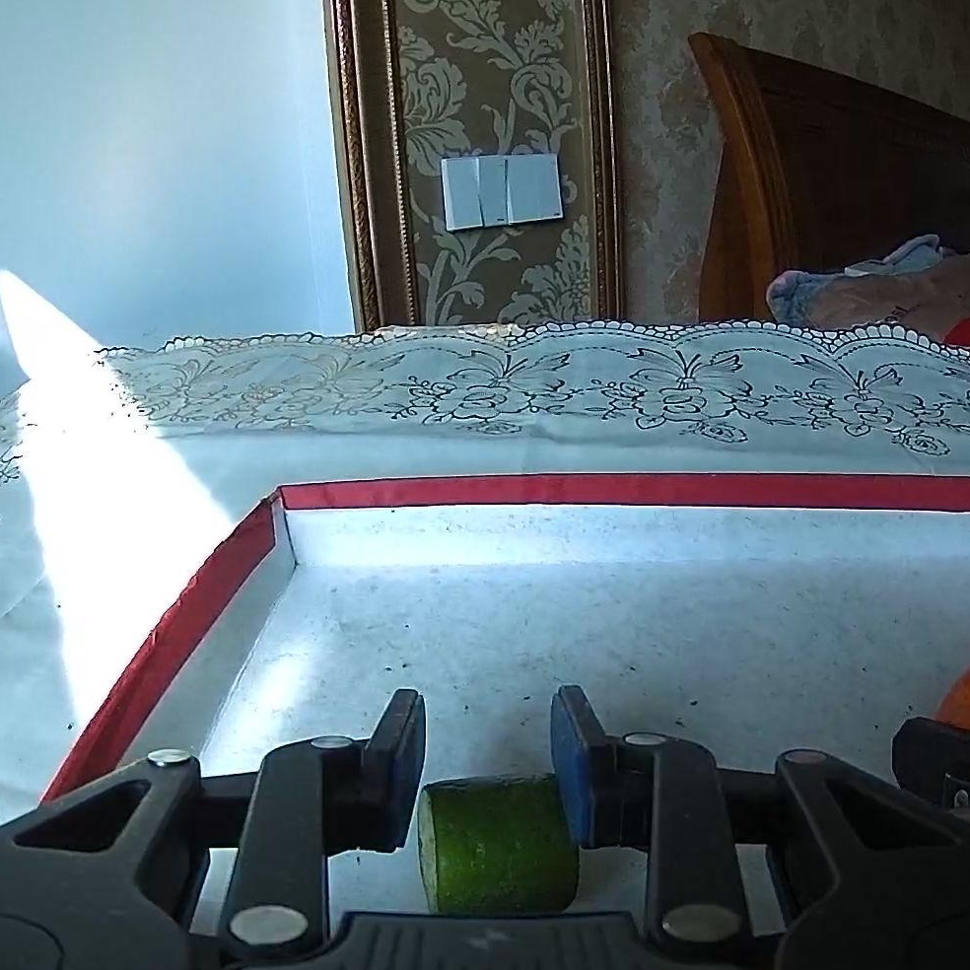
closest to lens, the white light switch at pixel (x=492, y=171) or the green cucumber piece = green cucumber piece
